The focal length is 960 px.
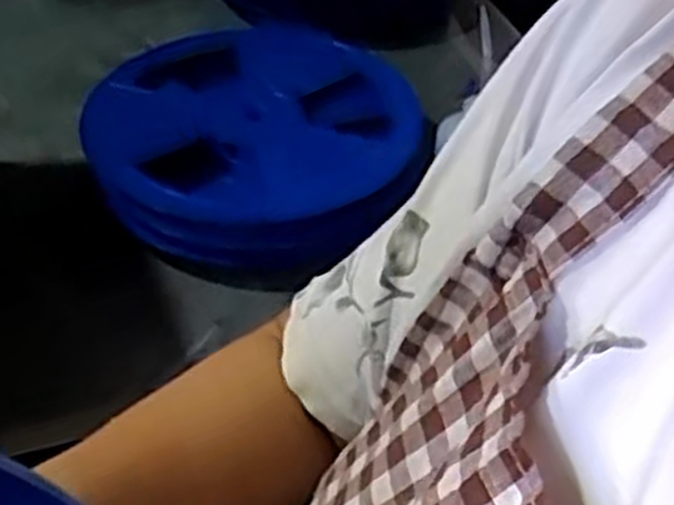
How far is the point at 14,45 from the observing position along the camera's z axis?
1.22m

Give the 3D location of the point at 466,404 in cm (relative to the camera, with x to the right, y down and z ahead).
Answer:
(3.5, 4.1, 25.7)

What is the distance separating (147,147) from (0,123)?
0.25 m

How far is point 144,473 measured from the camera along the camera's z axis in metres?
0.31

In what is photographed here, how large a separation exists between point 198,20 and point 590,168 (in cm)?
108.5

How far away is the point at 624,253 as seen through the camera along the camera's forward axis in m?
0.24

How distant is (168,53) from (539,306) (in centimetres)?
86.1

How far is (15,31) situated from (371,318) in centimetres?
104.4

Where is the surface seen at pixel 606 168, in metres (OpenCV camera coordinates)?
(0.068, -0.021, 0.241)

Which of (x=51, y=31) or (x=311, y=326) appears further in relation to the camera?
(x=51, y=31)

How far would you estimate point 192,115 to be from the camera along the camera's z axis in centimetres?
95.7

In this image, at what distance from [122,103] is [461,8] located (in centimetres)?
48.6

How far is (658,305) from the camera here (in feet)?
0.71

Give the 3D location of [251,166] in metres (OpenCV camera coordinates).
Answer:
(-0.081, -0.082, 0.919)

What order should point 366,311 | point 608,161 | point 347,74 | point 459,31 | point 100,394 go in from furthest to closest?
1. point 459,31
2. point 347,74
3. point 100,394
4. point 366,311
5. point 608,161

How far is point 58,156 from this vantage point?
1.04 m

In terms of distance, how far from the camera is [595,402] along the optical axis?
22.2 centimetres

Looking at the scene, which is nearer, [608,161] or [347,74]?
[608,161]

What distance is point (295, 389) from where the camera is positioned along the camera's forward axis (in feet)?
1.19

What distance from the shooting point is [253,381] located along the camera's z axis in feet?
1.21

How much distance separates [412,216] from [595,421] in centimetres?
11.3

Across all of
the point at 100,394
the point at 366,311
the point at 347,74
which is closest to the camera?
the point at 366,311

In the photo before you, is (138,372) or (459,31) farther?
(459,31)
